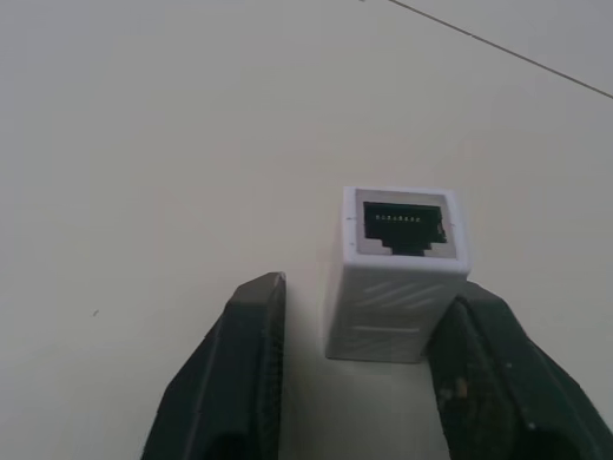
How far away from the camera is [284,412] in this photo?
87 mm

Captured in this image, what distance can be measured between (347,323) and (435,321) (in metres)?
0.017

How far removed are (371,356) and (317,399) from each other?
0.014 m

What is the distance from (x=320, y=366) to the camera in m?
0.092

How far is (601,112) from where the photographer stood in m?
0.156

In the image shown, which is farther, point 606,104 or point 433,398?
point 606,104

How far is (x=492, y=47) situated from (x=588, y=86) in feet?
0.122

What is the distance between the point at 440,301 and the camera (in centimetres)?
8.2

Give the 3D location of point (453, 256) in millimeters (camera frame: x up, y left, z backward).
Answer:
(-4, -24, -76)

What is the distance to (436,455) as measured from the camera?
0.271 ft

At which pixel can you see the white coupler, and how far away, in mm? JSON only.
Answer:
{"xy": [402, 270], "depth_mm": 72}

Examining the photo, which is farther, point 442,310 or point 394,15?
point 394,15

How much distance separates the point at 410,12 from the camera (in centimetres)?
18.6

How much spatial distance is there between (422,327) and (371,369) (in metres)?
0.014

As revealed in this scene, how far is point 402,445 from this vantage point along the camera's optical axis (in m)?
0.084

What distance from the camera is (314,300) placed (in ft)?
0.328

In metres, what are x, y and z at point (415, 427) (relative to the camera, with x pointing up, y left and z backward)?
(-0.037, -0.021, -0.086)

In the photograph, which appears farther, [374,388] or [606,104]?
[606,104]
